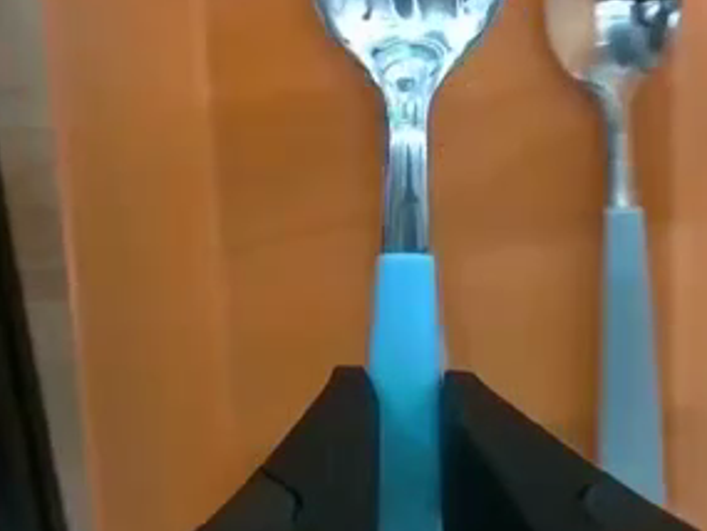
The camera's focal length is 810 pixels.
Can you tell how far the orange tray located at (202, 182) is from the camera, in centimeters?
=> about 19.7 centimeters
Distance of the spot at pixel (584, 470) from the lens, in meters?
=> about 0.075 meters
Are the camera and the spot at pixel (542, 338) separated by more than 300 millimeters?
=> no
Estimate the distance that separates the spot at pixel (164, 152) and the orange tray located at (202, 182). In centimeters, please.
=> about 1.2 centimeters
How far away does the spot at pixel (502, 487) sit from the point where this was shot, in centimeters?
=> about 7.1 centimeters
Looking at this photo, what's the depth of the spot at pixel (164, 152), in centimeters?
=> about 19.7 centimeters
